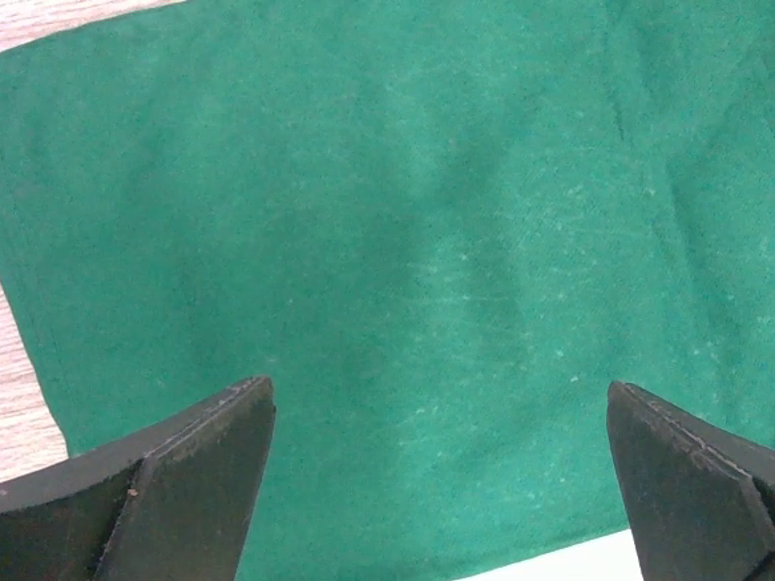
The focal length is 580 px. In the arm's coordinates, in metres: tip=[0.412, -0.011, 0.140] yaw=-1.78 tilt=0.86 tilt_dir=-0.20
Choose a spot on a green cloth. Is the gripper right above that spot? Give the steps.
Green cloth: pixel (453, 209)
Spot straight below the gripper: (446, 357)
Offset right in the image ≈ 0.004 m
Offset up in the image ≈ 0.068 m
Image right, in the arm's axes = (cos(yaw), sin(yaw)) = (cos(-1.78), sin(-1.78)) = (-0.208, -0.978)
Image up, in the arm's axes = (-sin(yaw), cos(yaw)) = (0.978, -0.208)
Move = offset right * image right + offset up * image up = 0.004 * (-0.208, -0.978) + 0.068 * (0.978, -0.208) = (0.066, -0.018) m
Target = tip + move = (0.412, -0.011) + (0.066, -0.018) = (0.478, -0.029) m
Distance to move = sqrt(0.066^2 + (-0.018)^2) = 0.068 m
Lined up (within 0.02 m)? 0.068 >= 0.02, so no
